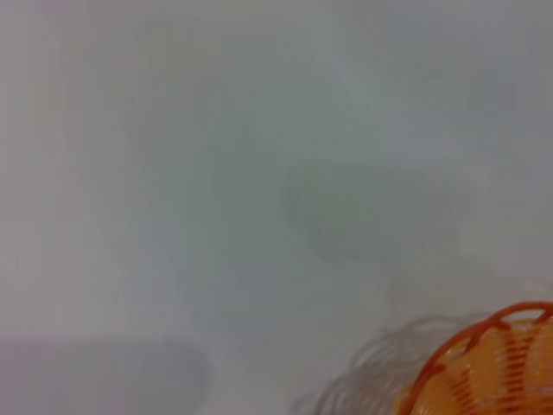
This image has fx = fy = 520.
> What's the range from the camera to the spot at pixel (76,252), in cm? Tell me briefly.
The camera sees the spot at pixel (76,252) at a depth of 22.2 centimetres.
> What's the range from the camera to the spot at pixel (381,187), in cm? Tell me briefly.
The camera sees the spot at pixel (381,187) at a depth of 27.4 centimetres.
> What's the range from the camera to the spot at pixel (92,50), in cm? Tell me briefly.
The camera sees the spot at pixel (92,50) at a depth of 27.5 centimetres.
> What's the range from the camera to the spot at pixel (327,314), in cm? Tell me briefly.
The camera sees the spot at pixel (327,314) at a depth of 23.1 centimetres.
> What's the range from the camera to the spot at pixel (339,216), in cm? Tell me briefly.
The camera sees the spot at pixel (339,216) at a depth of 25.8 centimetres.
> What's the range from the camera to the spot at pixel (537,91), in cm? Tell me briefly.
The camera sees the spot at pixel (537,91) at a depth of 34.7 centimetres.
